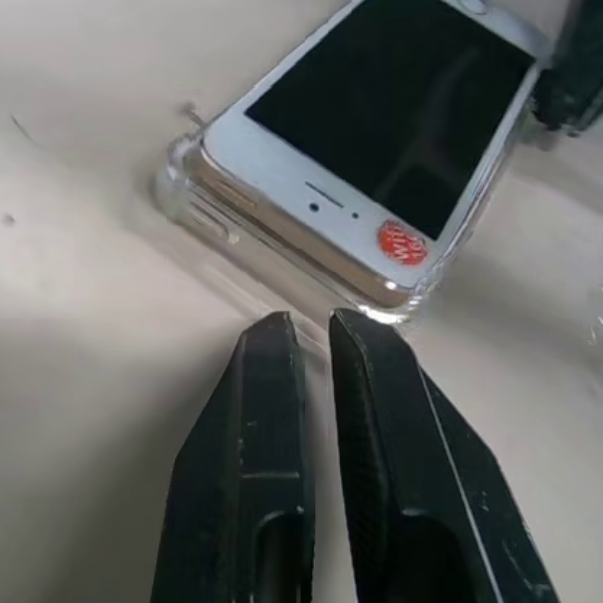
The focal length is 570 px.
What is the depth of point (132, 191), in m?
0.12
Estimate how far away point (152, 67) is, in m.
0.14
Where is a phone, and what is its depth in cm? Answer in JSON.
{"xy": [363, 151], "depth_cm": 12.5}
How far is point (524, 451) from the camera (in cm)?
10.4
